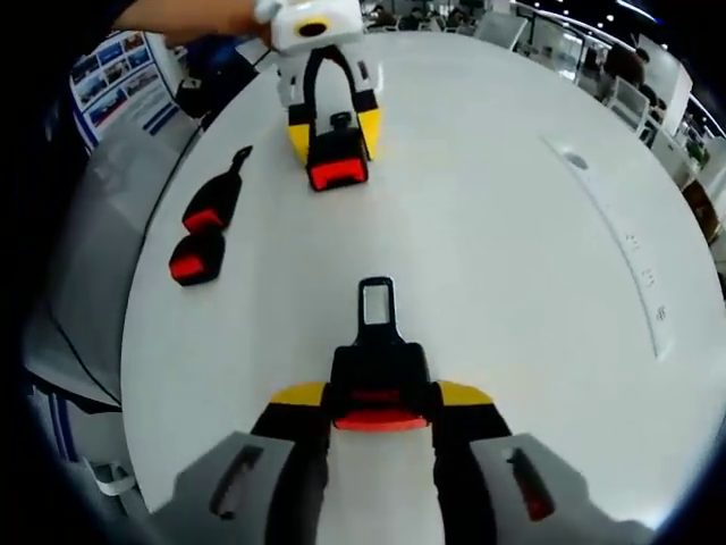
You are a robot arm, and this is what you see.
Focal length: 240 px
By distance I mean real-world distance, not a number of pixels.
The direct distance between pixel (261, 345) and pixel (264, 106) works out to 46.9 cm.
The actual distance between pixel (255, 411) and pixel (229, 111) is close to 63.1 cm.
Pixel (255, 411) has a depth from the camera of 12.6 cm.
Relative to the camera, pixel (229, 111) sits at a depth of 40.2 cm.
